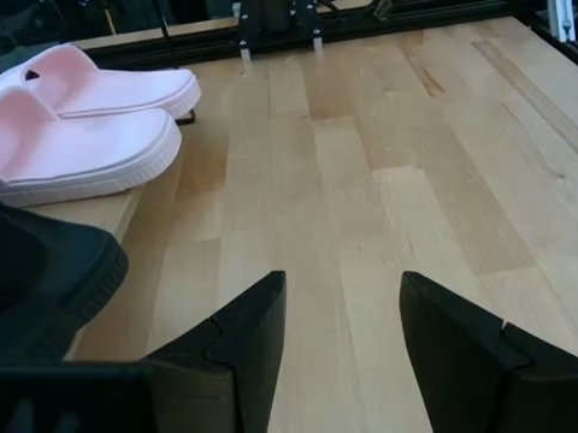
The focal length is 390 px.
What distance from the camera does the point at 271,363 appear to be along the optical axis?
0.083 metres

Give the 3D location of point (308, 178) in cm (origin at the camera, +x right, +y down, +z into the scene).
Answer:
(1.9, -3.6, 37.3)

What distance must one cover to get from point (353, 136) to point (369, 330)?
0.223 m

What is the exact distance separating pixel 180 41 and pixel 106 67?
0.384ft

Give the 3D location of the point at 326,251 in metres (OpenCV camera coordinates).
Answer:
(0.030, 0.028, 0.309)

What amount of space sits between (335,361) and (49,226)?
0.209m

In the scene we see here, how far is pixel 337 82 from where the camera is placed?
494 millimetres

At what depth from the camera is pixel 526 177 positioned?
0.334m

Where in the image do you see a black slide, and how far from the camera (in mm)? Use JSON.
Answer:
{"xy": [4, 283], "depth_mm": 160}

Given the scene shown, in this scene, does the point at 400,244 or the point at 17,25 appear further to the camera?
the point at 17,25

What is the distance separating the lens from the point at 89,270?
23.4 cm

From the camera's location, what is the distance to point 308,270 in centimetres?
29.9

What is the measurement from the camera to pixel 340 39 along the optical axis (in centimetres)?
57.7

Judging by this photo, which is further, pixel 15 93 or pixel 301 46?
pixel 301 46

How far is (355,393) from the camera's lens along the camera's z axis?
23.0 centimetres

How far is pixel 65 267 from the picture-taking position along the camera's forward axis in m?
0.236

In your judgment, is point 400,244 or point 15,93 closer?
point 400,244

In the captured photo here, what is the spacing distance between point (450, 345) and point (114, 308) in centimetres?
28.3
